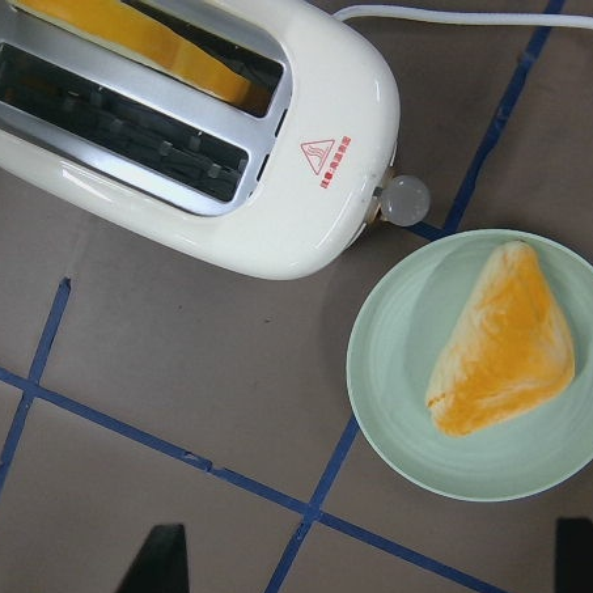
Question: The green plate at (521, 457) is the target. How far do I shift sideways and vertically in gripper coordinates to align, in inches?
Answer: right by 5.3, down by 2.9

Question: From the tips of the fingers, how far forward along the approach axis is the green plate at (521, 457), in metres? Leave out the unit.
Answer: 0.283

